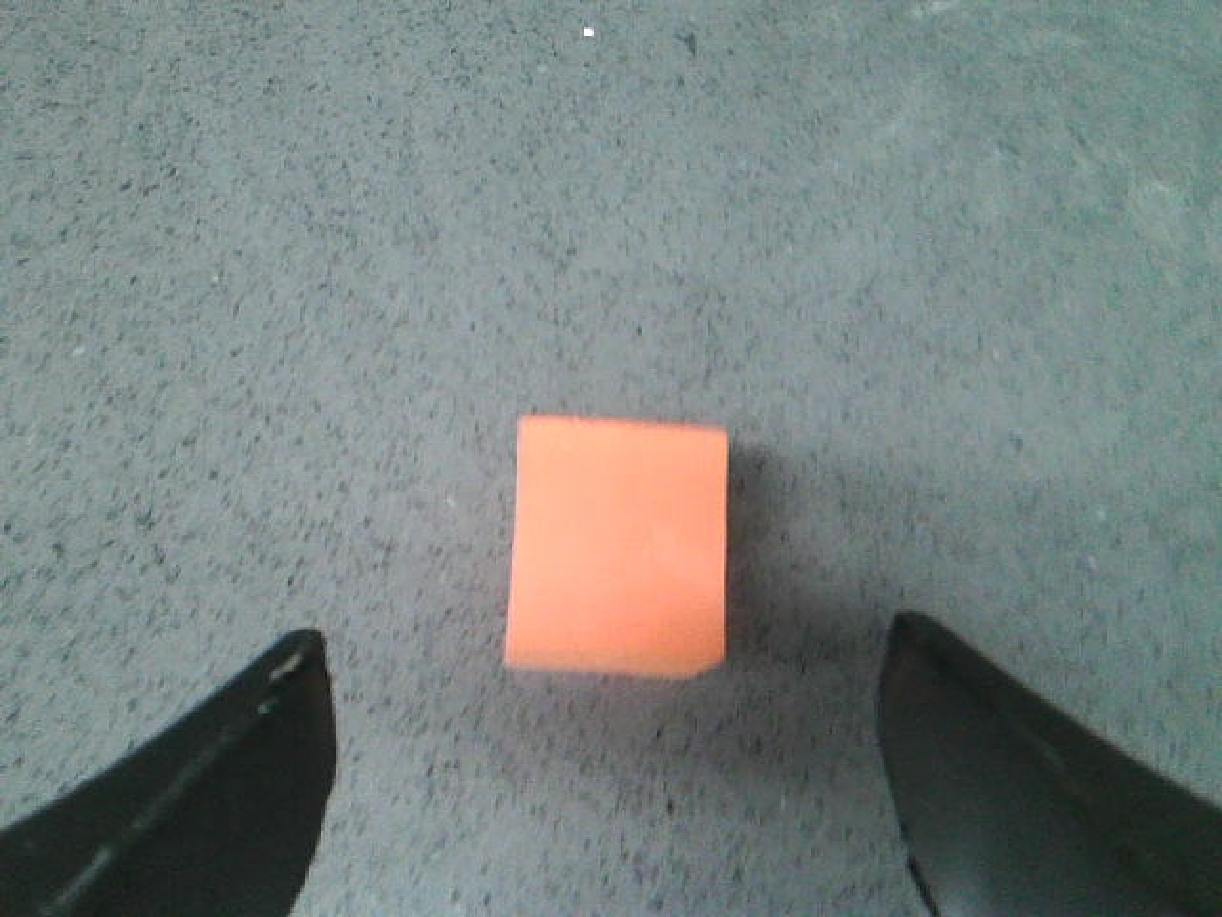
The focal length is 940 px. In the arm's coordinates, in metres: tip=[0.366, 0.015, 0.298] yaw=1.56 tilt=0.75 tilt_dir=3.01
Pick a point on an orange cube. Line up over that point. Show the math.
Orange cube: pixel (617, 591)
Going straight down, the gripper lands at: (561, 767)
Gap right in the image ≈ 0.012 m
Gap up in the image ≈ 0.041 m
Image right, in the arm's axes = (cos(yaw), sin(yaw)) = (cos(1.56), sin(1.56)) = (0.011, 1.000)
Image up, in the arm's axes = (-sin(yaw), cos(yaw)) = (-1.000, 0.011)
Move = gap right · image right + gap up · image up = 0.012 · (0.011, 1.000) + 0.041 · (-1.000, 0.011) = (-0.041, 0.012) m
Target = tip + move = (0.366, 0.015) + (-0.041, 0.012) = (0.325, 0.027) m
Distance to move = √((-0.041)² + 0.012²) = 0.043 m
Lined up to begin with (within 0.02 m)? 0.043 ≥ 0.02, so no
